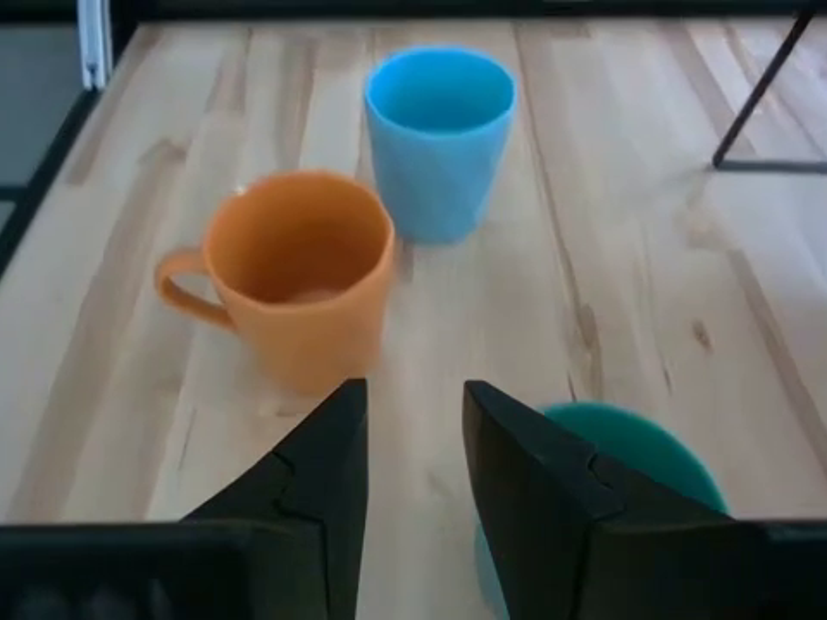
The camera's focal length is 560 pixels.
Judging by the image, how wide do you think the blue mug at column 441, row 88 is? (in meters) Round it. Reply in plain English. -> The blue mug at column 441, row 88 has a width of 0.08 m.
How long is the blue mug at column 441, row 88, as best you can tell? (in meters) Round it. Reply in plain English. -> Tip to tip, the blue mug at column 441, row 88 measures about 0.12 m.
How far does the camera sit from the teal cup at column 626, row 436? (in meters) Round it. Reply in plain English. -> The estimated depth of the teal cup at column 626, row 436 from the camera is 0.20 m.
